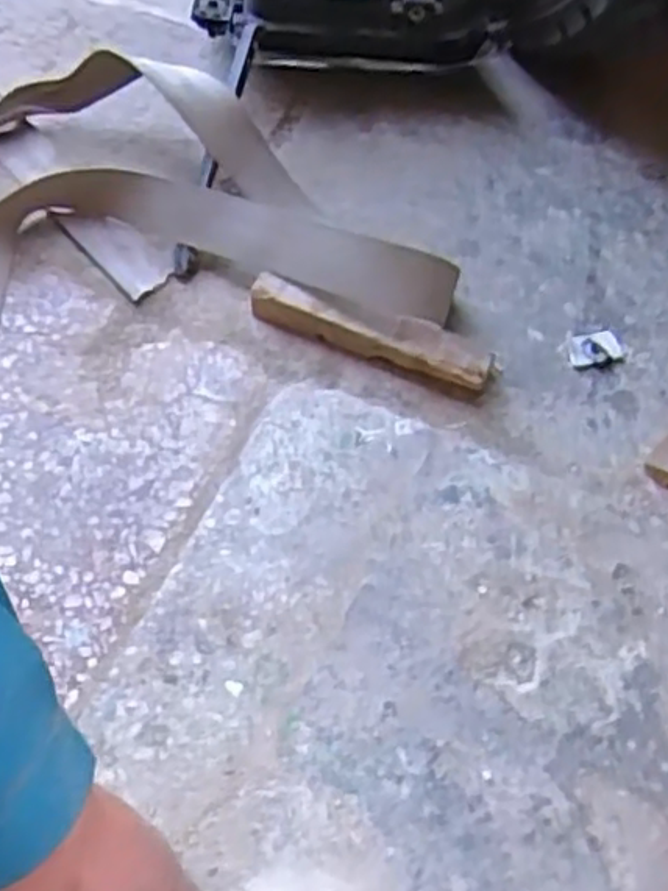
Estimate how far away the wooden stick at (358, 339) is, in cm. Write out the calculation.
Edges: (250, 289), (493, 375)
Actual size ≈ 19.8 cm
Size in pixels = √((493 - 250)² + (375 - 289)²) = 258 px
Focal length ≈ 900 px
Distance = focal length × actual size / size in pixels = 900 × 19.8 / 258 = 69.1 cm
